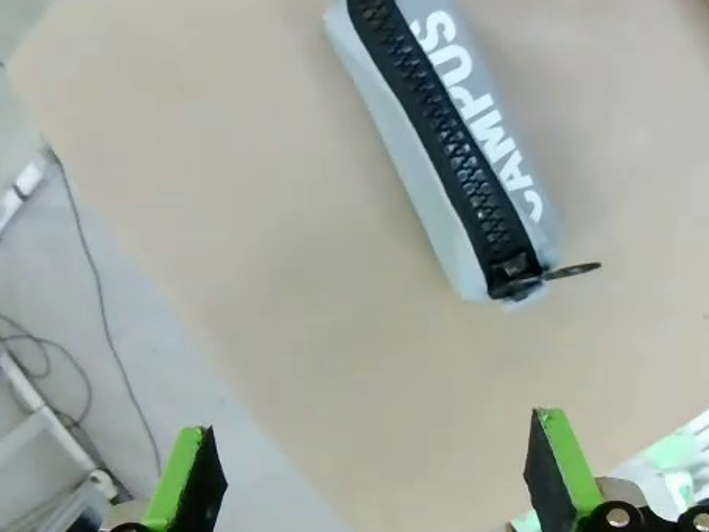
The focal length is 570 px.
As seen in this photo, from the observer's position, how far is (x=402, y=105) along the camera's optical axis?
11.50 inches

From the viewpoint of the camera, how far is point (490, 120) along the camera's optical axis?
34.8 cm

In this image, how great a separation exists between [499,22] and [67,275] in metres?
1.456

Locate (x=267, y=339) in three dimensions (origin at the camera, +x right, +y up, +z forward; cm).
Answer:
(-7.0, -5.9, 45.0)

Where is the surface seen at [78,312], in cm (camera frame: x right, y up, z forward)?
(-79.6, -13.7, 149.6)

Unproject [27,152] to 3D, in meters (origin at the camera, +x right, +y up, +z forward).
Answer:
(-0.935, 0.327, 1.406)

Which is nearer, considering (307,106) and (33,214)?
(307,106)

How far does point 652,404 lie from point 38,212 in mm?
1560

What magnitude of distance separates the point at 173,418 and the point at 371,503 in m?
1.207

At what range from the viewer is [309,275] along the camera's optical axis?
0.429m

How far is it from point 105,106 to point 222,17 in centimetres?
12.2

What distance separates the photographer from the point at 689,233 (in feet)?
1.221

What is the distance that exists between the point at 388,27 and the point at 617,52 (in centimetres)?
17.7

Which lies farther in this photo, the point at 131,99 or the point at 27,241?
the point at 27,241

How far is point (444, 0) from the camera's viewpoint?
33.5 cm

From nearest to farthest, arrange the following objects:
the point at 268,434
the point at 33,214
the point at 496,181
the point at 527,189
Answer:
the point at 496,181 < the point at 527,189 < the point at 268,434 < the point at 33,214

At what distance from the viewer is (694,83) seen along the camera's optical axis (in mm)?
342

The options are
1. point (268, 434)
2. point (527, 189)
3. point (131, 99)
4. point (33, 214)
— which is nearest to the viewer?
point (527, 189)

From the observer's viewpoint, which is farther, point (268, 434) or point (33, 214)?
point (33, 214)

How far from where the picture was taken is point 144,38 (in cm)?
39.5

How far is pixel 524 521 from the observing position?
2.027ft

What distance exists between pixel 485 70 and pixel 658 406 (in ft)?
0.989

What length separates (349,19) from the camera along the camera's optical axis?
297 millimetres
